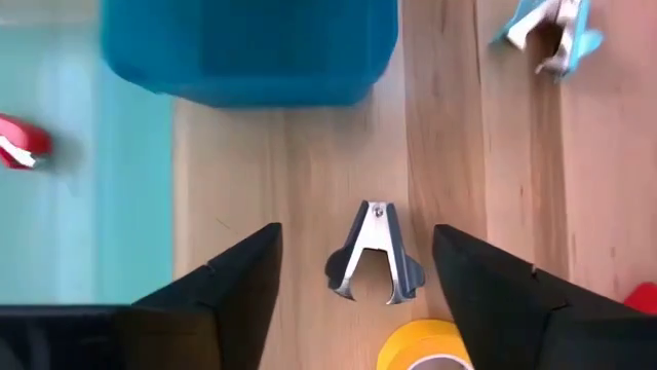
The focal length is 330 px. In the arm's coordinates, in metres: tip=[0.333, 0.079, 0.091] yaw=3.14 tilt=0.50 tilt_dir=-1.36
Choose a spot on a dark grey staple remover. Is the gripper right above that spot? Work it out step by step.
Dark grey staple remover: pixel (375, 234)
Going straight down, the gripper lands at: (365, 241)
Error right in the picture ~ 0.006 m
Error up in the picture ~ 0.003 m
Picture right, in the arm's axes = (cos(yaw), sin(yaw)) = (cos(3.14), sin(3.14)) = (-1.000, 0.002)
Picture up, in the arm's axes = (-sin(yaw), cos(yaw)) = (-0.002, -1.000)
Move = error right * picture right + error up * picture up = 0.006 * (-1.000, 0.002) + 0.003 * (-0.002, -1.000) = (-0.006, -0.003) m
New position = tip + move = (0.333, 0.079) + (-0.006, -0.003) = (0.327, 0.076) m
Distance to move = sqrt((-0.006)**2 + (-0.003)**2) = 0.007 m
Lined up (within 0.02 m)? 0.007 < 0.02, so yes
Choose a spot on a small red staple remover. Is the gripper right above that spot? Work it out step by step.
Small red staple remover: pixel (26, 142)
Going straight down, the gripper lands at: (365, 241)
Error right in the picture ~ -0.203 m
Error up in the picture ~ 0.059 m
Picture right, in the arm's axes = (cos(yaw), sin(yaw)) = (cos(3.14), sin(3.14)) = (-1.000, 0.002)
Picture up, in the arm's axes = (-sin(yaw), cos(yaw)) = (-0.002, -1.000)
Move = error right * picture right + error up * picture up = -0.203 * (-1.000, 0.002) + 0.059 * (-0.002, -1.000) = (0.203, -0.059) m
New position = tip + move = (0.333, 0.079) + (0.203, -0.059) = (0.536, 0.020) m
Distance to move = sqrt(0.203**2 + (-0.059)**2) = 0.211 m
Lined up (within 0.02 m)? 0.211 >= 0.02, so no
